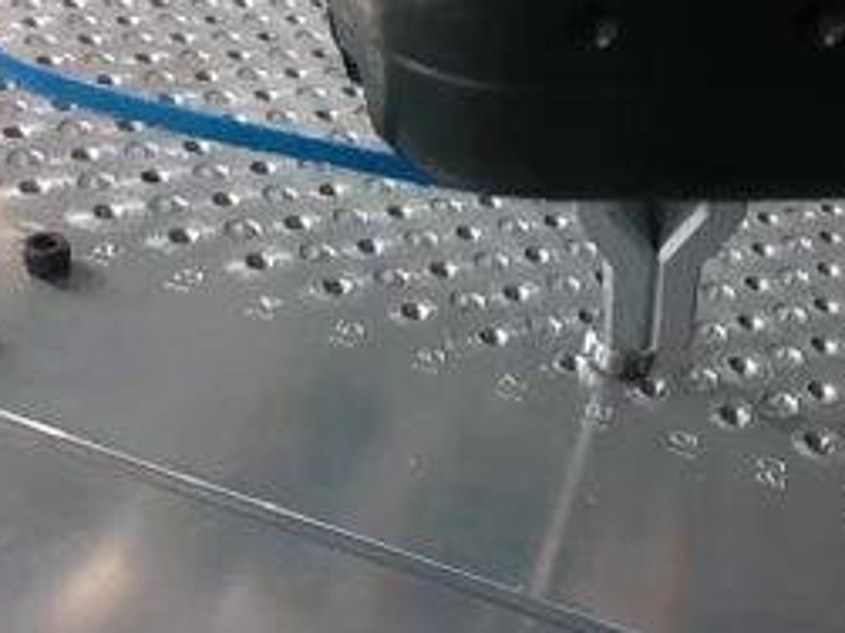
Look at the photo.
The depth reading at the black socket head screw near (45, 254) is 22.5 cm.
